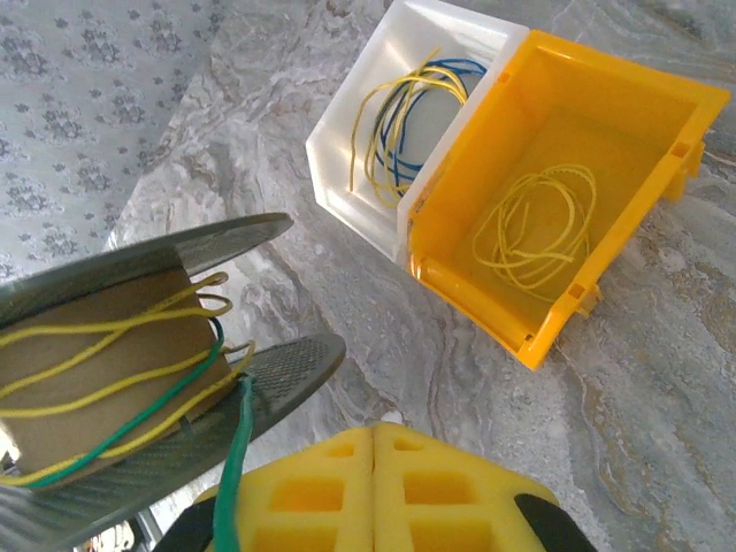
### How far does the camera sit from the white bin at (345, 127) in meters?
0.376

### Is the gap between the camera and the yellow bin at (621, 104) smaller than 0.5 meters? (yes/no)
yes

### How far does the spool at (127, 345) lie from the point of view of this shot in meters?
0.171

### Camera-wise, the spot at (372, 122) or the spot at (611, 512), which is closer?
spot at (611, 512)

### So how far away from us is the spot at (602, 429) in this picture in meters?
0.293

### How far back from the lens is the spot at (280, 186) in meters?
0.493

